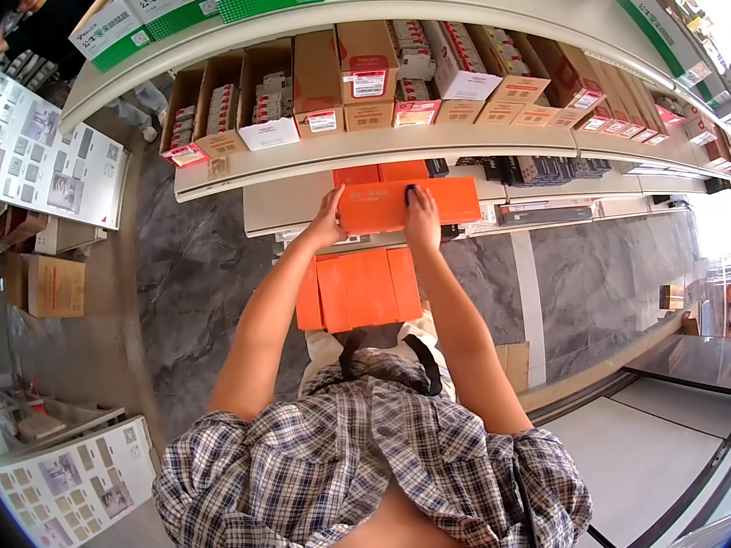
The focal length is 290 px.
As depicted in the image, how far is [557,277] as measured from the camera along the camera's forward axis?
148.9cm

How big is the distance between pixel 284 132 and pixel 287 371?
1.313m

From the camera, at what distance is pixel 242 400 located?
0.273 m

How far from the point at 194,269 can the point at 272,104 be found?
53.28 inches

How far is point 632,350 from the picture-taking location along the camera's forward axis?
143.2 centimetres

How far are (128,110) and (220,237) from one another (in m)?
1.195

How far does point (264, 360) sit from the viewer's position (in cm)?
35.3

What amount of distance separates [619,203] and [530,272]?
36.84 inches

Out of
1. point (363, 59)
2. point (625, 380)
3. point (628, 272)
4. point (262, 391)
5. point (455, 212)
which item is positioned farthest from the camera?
point (628, 272)

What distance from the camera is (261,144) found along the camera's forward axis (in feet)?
1.563

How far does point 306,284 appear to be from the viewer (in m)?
1.268

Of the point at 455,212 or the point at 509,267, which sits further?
the point at 509,267

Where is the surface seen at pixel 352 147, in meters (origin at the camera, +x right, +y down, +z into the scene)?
(-0.026, -0.236, 0.511)

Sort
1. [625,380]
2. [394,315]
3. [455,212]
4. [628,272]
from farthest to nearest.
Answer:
[628,272], [625,380], [394,315], [455,212]

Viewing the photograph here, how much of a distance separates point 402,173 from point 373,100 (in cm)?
28.1

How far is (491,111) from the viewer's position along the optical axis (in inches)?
17.70

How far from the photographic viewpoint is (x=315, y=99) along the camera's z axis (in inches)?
16.26

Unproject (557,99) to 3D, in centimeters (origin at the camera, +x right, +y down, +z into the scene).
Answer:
(40.1, -36.4, 43.6)

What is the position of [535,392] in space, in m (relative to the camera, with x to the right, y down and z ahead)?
(1.014, 0.732, 1.451)

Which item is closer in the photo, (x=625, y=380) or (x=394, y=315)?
(x=394, y=315)

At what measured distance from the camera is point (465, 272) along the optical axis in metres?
1.482

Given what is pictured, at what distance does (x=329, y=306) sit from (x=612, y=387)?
77.99 inches
